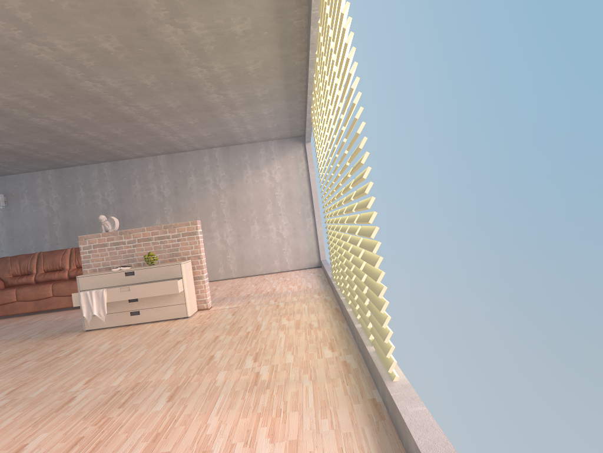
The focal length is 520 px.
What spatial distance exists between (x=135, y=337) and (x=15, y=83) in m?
2.58

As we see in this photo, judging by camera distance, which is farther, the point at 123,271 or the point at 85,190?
the point at 85,190

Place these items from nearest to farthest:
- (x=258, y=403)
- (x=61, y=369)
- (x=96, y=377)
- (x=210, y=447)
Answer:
(x=210, y=447) → (x=258, y=403) → (x=96, y=377) → (x=61, y=369)

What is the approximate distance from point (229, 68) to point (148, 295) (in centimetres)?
246

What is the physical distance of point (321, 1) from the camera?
316cm

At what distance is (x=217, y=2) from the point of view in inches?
144

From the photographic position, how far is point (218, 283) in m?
9.30

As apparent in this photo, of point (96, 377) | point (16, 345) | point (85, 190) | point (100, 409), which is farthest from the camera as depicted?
point (85, 190)

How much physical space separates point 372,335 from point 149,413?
4.05ft

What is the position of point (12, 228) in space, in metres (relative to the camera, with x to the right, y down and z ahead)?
(-5.41, 0.04, 9.78)

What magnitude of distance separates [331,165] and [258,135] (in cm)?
527

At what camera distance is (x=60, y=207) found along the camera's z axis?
9.77 metres

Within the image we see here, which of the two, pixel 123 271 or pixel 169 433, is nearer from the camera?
pixel 169 433

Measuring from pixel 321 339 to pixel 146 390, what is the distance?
1300mm

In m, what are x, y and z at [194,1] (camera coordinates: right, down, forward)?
(-0.74, -1.55, 3.59)

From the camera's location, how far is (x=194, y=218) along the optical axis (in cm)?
977

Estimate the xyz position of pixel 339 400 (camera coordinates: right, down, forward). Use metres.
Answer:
(0.18, 0.83, 2.49)

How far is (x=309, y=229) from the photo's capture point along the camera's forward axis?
977cm

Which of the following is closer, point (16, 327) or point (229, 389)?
point (229, 389)

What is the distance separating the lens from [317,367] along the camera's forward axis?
10.2 feet

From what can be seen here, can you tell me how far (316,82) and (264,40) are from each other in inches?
22.9

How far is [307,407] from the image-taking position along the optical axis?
8.06 feet

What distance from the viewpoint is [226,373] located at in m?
3.24
